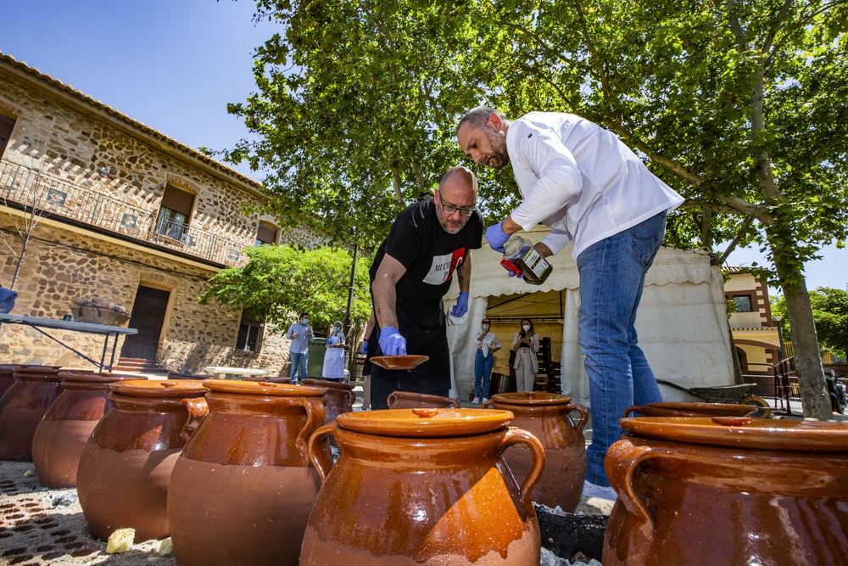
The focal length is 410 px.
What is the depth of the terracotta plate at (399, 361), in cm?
180.3
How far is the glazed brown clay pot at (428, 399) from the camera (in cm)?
205.9
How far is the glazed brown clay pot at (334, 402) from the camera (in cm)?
236.9
